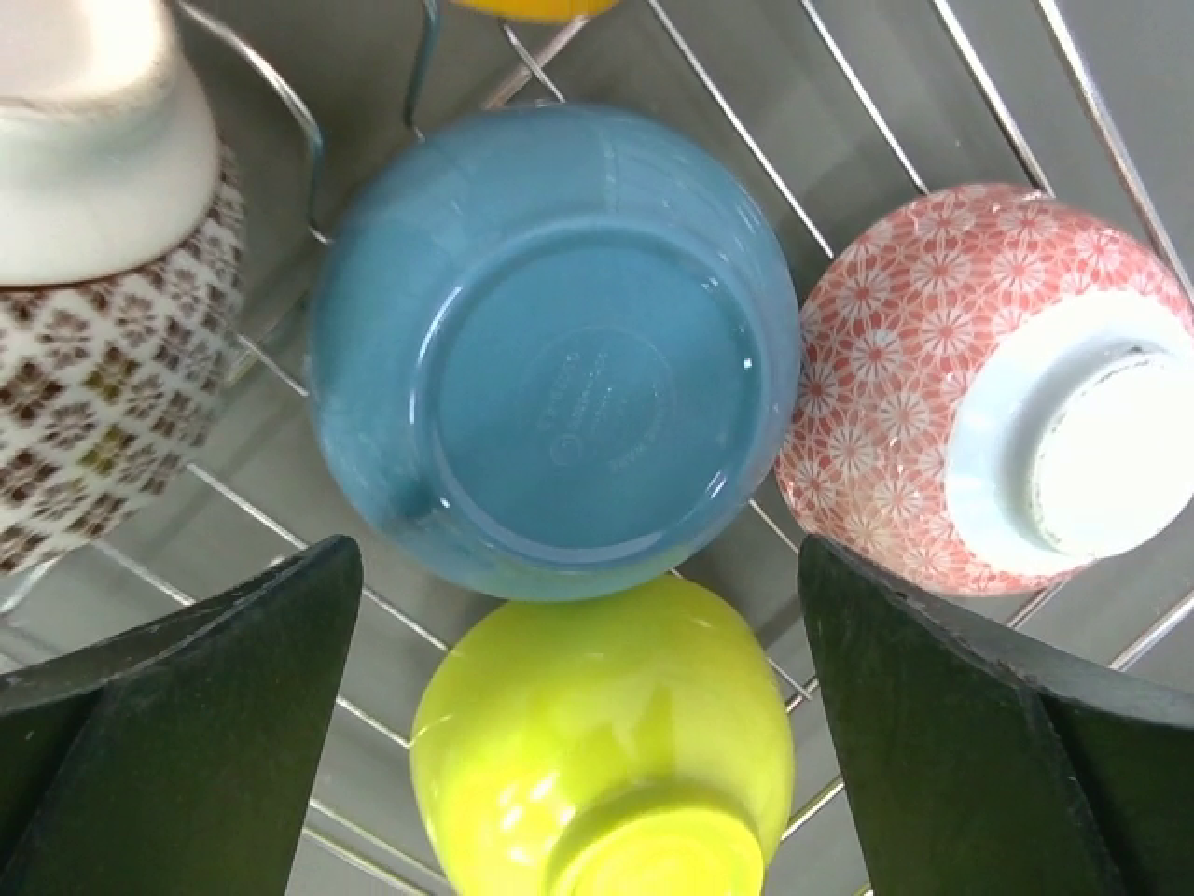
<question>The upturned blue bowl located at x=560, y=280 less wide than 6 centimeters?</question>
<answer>no</answer>
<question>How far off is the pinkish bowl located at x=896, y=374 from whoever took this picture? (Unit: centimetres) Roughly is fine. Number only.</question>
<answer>18</answer>
